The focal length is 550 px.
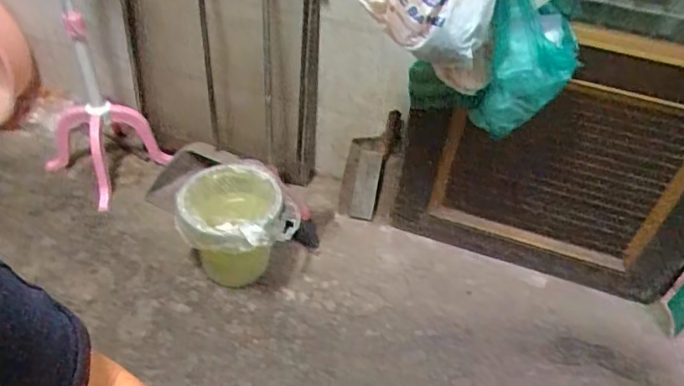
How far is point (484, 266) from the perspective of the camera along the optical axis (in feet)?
5.457

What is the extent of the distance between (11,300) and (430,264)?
142.6 cm

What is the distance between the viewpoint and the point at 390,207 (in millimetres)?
1704

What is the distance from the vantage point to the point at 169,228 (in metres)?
1.629

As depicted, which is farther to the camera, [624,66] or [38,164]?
[38,164]

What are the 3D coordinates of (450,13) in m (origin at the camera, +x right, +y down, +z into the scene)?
(0.189, -0.312, 0.956)

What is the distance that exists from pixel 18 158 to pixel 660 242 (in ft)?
6.723

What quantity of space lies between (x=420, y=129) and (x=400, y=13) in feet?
1.570

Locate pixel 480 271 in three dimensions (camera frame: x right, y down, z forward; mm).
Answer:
(418, 236, 1659)

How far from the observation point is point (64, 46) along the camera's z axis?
69.43 inches

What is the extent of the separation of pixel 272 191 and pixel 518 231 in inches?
28.39

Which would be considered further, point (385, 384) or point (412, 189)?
point (412, 189)

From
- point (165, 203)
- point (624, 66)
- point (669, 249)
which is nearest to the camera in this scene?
point (624, 66)

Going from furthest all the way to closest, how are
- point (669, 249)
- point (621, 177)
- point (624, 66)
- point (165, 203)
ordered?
point (165, 203)
point (669, 249)
point (621, 177)
point (624, 66)

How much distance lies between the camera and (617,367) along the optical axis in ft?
4.875

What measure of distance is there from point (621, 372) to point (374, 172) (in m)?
0.868

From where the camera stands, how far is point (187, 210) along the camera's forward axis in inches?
54.94

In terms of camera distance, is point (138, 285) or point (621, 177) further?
point (138, 285)

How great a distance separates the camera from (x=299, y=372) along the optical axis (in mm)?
1396

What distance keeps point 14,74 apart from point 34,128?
0.689 ft

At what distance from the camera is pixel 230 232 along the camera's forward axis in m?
1.360

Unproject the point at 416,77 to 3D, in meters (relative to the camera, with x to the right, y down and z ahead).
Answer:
(0.174, -0.271, 1.293)

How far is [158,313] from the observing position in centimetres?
150.2
